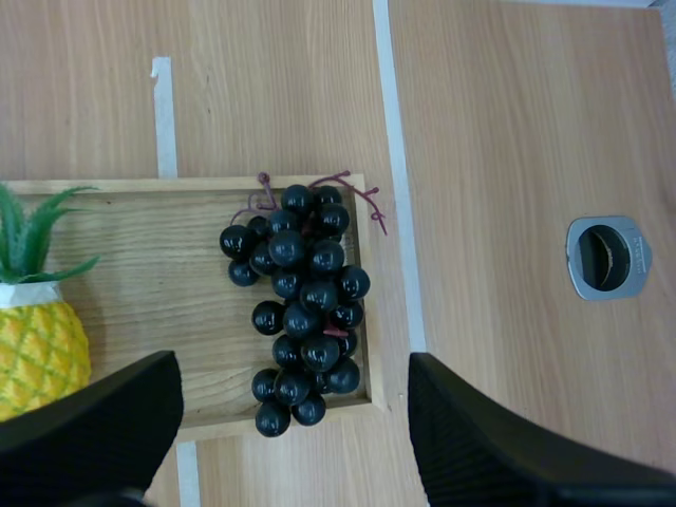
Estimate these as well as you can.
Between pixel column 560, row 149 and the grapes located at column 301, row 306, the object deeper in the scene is pixel column 560, row 149.
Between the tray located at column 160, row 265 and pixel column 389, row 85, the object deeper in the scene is pixel column 389, row 85.
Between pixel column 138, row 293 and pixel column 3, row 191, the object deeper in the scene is pixel column 138, row 293.
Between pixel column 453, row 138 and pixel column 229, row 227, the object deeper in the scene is pixel column 453, row 138.
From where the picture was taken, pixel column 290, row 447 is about 27.9 cm away.
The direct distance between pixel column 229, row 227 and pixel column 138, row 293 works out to 7.5 cm.
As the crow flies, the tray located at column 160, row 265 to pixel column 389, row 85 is 21.5 cm.
